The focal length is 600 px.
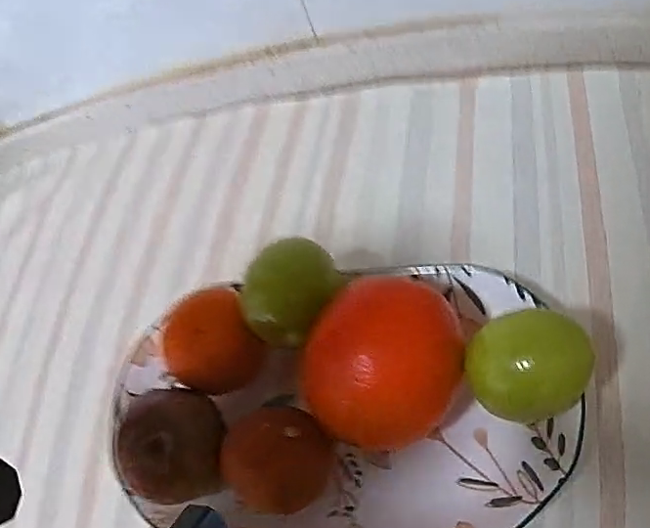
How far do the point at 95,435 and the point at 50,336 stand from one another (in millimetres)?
112

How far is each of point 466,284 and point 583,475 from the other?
123 mm

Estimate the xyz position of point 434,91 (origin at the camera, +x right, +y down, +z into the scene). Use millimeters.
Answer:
(82, -139, 466)

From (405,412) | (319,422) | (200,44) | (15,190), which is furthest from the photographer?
(15,190)

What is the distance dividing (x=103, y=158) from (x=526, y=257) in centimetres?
41.8

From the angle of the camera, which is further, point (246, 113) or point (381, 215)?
point (246, 113)

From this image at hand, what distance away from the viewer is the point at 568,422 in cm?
26.8

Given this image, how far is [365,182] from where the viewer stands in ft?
1.418

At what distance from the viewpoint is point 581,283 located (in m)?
0.334

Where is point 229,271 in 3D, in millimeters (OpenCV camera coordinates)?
(-68, 4, 428)

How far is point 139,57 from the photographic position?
1.688ft

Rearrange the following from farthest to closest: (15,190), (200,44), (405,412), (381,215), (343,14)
(15,190) → (200,44) → (343,14) → (381,215) → (405,412)

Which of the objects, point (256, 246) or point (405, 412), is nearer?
point (405, 412)

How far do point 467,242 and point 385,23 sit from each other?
0.665 ft

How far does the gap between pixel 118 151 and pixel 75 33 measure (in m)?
0.126

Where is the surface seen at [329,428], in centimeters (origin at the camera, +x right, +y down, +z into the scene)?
(0.1, 7.8, 28.2)

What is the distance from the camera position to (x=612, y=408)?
0.287m

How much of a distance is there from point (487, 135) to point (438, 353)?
0.215 meters

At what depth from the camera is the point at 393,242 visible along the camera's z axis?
39.5cm

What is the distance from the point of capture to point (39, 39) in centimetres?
49.6

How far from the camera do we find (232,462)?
0.929 feet

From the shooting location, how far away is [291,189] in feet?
1.487

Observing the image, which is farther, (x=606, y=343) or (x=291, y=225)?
(x=291, y=225)
